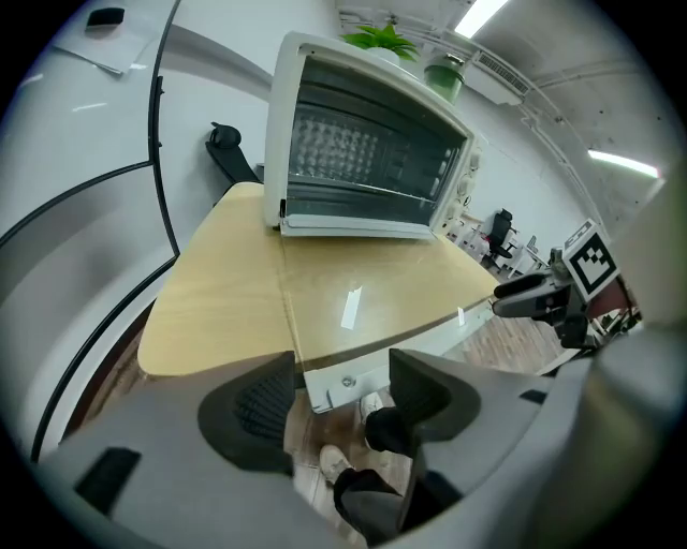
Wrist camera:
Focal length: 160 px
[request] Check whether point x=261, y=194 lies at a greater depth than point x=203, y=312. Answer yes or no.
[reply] yes
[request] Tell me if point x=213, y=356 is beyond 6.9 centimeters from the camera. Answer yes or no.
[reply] yes
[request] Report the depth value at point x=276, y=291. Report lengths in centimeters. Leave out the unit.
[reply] 16.2
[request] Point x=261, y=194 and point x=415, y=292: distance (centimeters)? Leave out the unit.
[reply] 43.2
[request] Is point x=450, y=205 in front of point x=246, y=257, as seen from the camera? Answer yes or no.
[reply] no
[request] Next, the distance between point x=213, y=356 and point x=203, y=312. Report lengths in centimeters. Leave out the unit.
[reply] 4.6
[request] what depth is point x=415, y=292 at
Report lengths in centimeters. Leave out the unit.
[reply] 20.9
